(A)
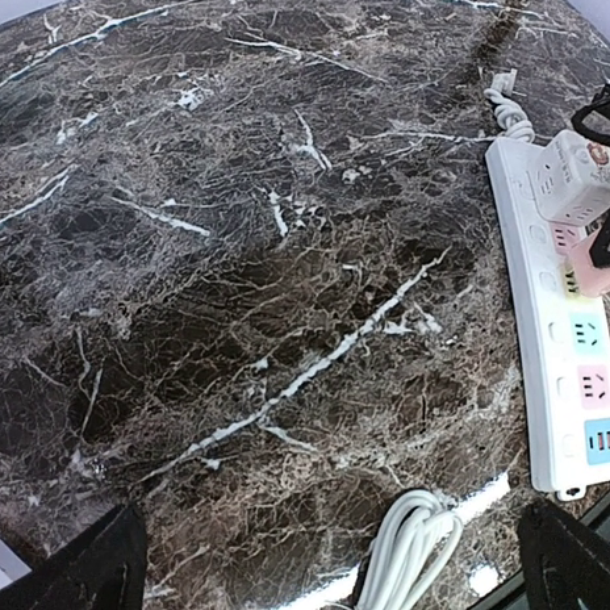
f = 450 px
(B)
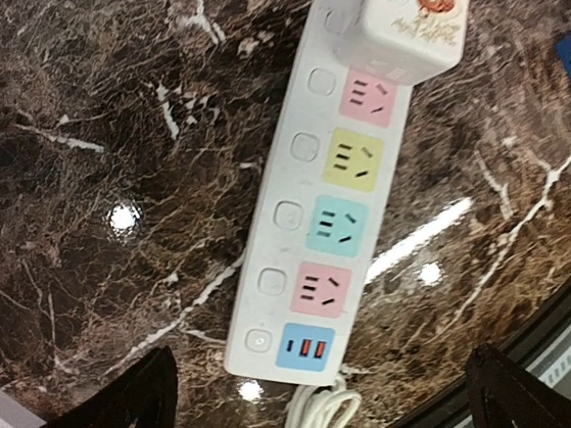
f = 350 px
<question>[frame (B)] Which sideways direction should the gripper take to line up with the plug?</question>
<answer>right</answer>
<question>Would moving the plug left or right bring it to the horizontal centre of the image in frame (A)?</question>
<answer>left</answer>
